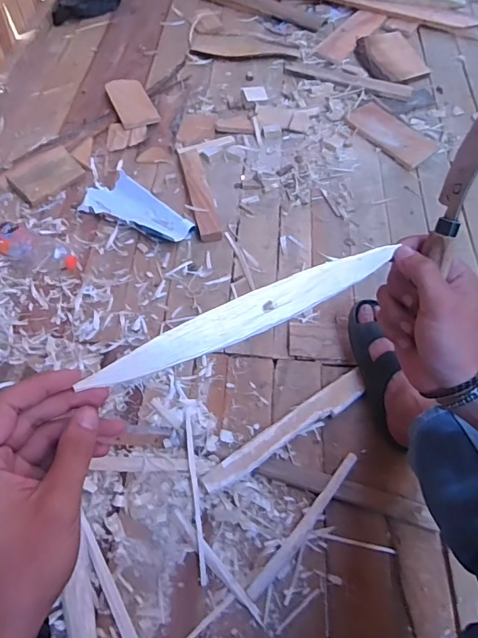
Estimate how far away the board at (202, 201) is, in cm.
106.0
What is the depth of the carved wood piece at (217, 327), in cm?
31.9
